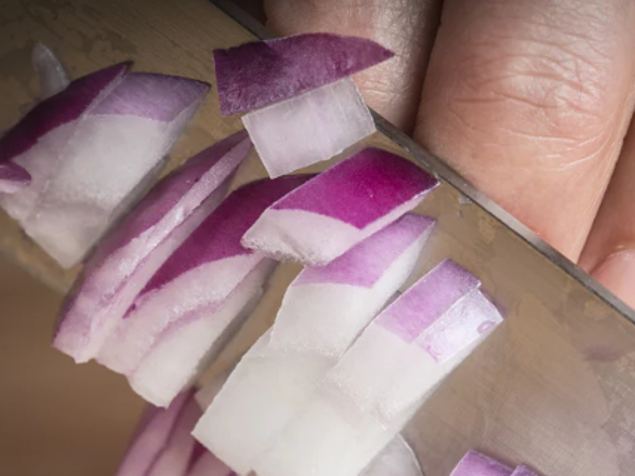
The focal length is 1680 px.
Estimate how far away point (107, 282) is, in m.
0.165
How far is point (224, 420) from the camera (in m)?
0.167
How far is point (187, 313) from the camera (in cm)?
16.6
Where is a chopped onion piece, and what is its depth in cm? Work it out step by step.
Position in the image: (83, 153)
Edges: (6, 209), (187, 79)
Size in pixels = √((187 - 6)² + (209 - 79)²) = 223 px
True size ≈ 2.2 cm
Distance from the camera = focal length · true size / size in pixels = 1680 · 2.2 / 223 = 16.6 cm
